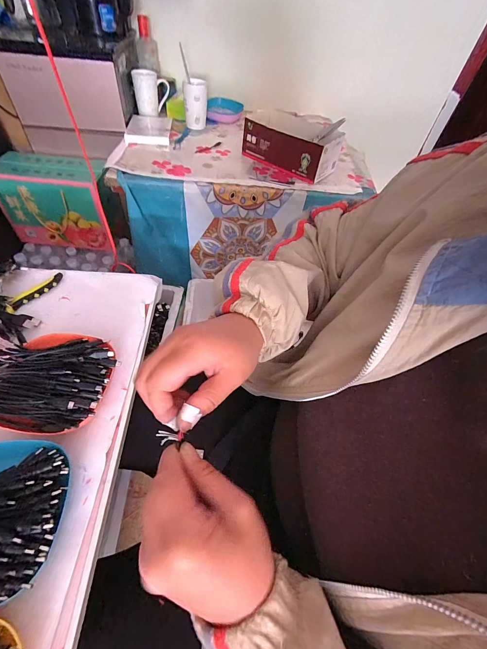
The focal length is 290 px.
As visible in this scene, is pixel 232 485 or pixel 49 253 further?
pixel 49 253

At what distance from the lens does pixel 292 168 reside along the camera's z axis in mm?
787

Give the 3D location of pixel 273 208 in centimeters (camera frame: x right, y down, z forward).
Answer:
(8.0, -31.4, 78.6)

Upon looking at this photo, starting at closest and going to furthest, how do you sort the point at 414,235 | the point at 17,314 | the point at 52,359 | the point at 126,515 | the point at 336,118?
1. the point at 414,235
2. the point at 52,359
3. the point at 17,314
4. the point at 126,515
5. the point at 336,118

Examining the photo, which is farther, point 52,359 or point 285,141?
point 285,141

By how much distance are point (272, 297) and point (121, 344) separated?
27.5 cm

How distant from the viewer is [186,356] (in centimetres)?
21.3

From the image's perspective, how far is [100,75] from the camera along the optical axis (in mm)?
756

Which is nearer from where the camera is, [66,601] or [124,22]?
[66,601]

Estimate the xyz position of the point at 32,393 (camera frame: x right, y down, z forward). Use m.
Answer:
(-0.251, 0.083, 0.332)

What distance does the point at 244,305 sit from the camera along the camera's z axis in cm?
26.6

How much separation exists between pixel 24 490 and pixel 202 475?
0.214 meters

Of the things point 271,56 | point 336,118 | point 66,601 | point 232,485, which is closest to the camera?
point 232,485

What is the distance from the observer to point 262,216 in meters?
0.807

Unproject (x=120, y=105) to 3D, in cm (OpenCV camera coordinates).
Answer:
(-36.1, -63.5, 83.2)

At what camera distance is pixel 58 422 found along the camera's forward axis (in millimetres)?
326

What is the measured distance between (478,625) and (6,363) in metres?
0.464

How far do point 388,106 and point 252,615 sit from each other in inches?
67.79

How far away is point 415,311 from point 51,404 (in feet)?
1.241

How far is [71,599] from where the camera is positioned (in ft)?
0.865

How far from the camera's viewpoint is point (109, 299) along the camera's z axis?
1.611 ft

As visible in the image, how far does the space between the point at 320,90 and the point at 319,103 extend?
63 millimetres

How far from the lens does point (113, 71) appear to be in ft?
2.482
